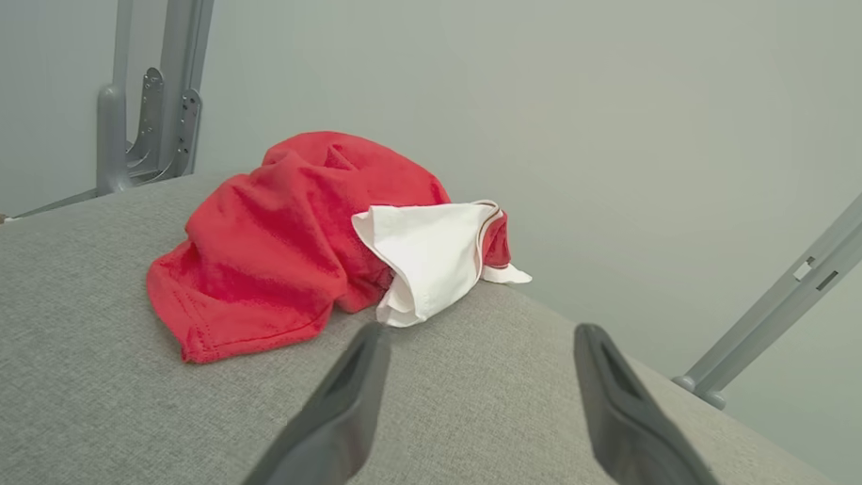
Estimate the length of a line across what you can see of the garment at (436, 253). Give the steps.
Physical size ~ 7.1 cm
Edge pixels: (419, 206), (455, 301)
Apparent size = sqrt((455 - 419)**2 + (301 - 206)**2) = 102 px
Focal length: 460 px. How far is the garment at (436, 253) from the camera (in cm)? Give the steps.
Distance from the camera = focal length * physical size / apparent size = 460 * 7.1 / 102 = 32.0 cm
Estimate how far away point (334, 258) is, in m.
0.278
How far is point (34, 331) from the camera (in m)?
0.210
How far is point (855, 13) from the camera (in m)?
0.516
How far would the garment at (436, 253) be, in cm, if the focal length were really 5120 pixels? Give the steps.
Distance from the camera = focal length * physical size / apparent size = 5120 * 7.1 / 102 = 356.4 cm
